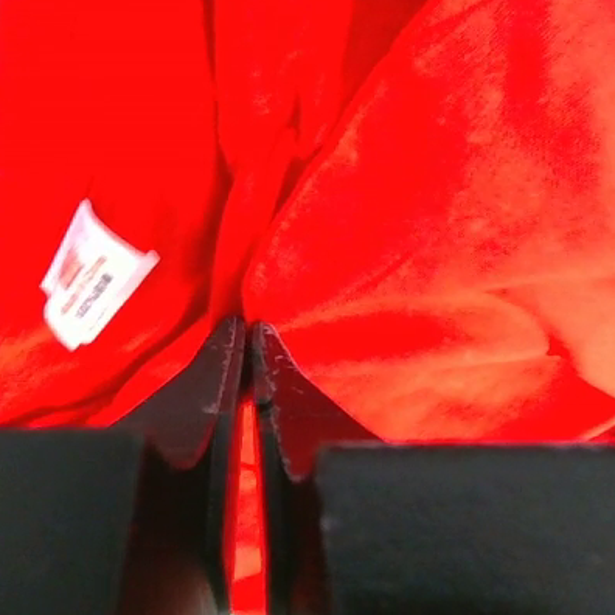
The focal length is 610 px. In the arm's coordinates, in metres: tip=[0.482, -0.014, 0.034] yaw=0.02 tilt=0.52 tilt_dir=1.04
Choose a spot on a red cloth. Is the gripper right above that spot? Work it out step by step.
Red cloth: pixel (424, 125)
Going straight down, the gripper lands at: (247, 334)
Error right in the picture ~ 0.046 m
Error up in the picture ~ 0.048 m
Picture right, in the arm's axes = (cos(yaw), sin(yaw)) = (cos(0.02), sin(0.02)) = (1.000, 0.020)
Picture up, in the arm's axes = (-sin(yaw), cos(yaw)) = (-0.020, 1.000)
Move = error right * picture right + error up * picture up = 0.046 * (1.000, 0.020) + 0.048 * (-0.020, 1.000) = (0.045, 0.049) m
Target = tip + move = (0.482, -0.014) + (0.045, 0.049) = (0.527, 0.035) m
Length of the move = sqrt(0.045**2 + 0.049**2) = 0.067 m
Lined up (within 0.02 m)? 0.067 >= 0.02, so no
